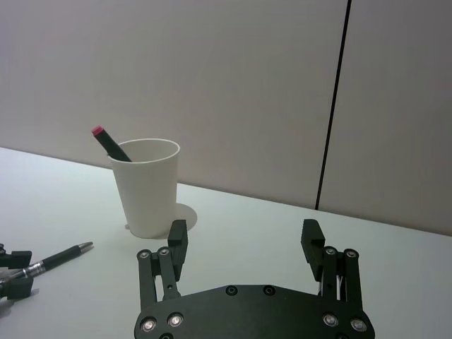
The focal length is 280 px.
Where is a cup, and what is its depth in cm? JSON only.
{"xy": [146, 180], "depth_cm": 31.6}
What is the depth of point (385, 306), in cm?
27.7
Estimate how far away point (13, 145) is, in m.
0.652
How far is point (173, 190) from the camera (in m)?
0.358
